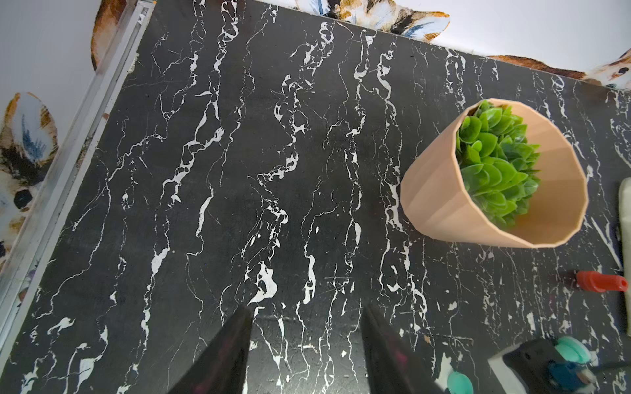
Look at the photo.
### Drag the green plant @ [496, 156] horizontally toward the nearest side edge of the frame. Which of its sides is at the front, left or right?
right

### If the gripper swept sideways toward the potted plant @ [522, 207], which of its sides, left or right, would the gripper reach last, as seen from the camera?
right

